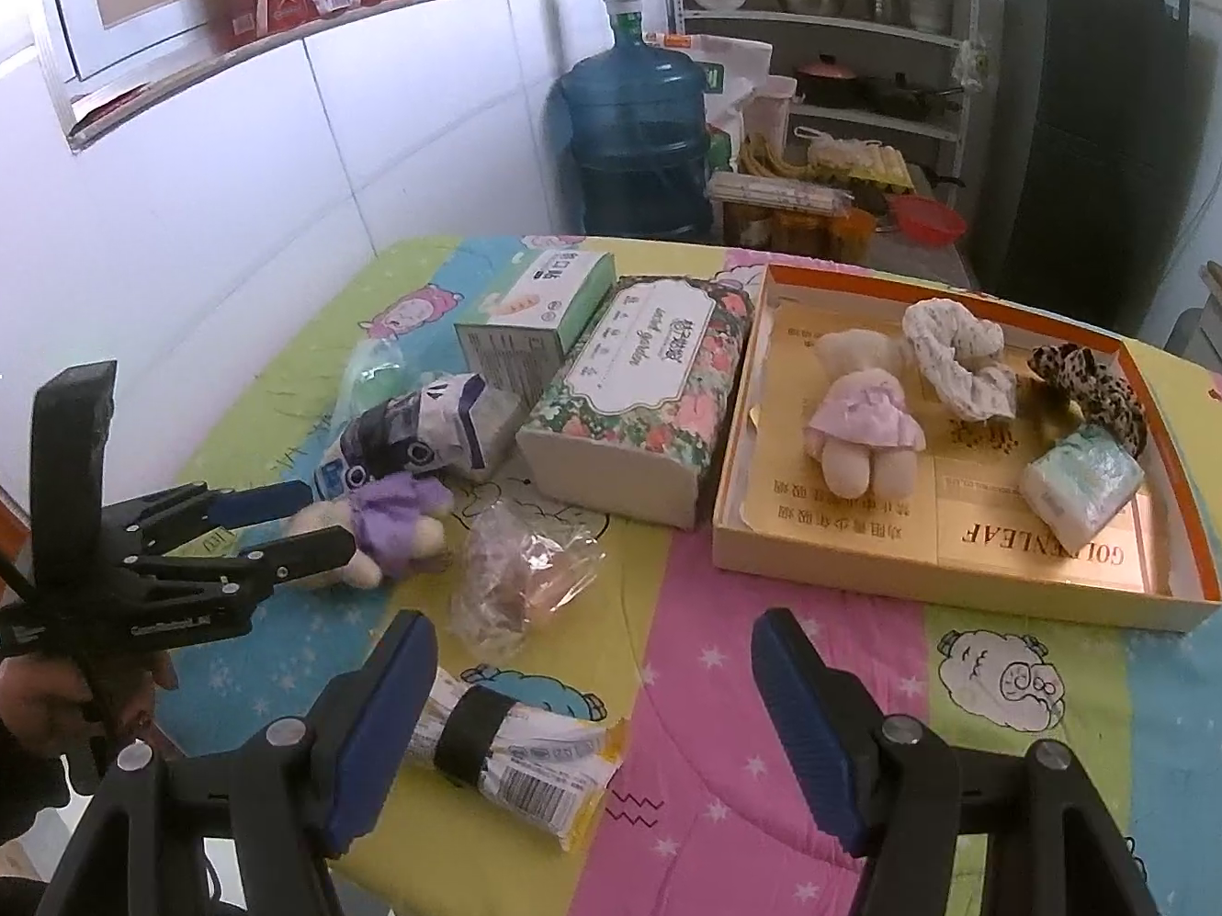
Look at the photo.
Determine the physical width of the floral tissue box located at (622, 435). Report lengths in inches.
Roughly 3.3 inches.
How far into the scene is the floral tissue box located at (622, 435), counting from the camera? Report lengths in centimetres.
Roughly 24.2 centimetres.
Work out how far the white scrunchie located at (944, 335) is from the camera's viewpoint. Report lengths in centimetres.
Roughly 27.7 centimetres.
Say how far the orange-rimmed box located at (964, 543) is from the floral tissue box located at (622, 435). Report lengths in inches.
Roughly 7.1 inches.
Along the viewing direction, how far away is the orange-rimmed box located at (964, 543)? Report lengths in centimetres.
Roughly 23.8 centimetres.
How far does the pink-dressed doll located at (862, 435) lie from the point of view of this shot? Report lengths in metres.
Roughly 0.246 metres.
